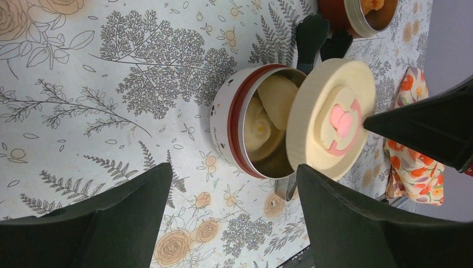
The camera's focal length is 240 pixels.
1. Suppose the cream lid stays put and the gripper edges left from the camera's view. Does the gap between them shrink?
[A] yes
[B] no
B
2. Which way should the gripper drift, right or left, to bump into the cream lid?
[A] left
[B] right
B
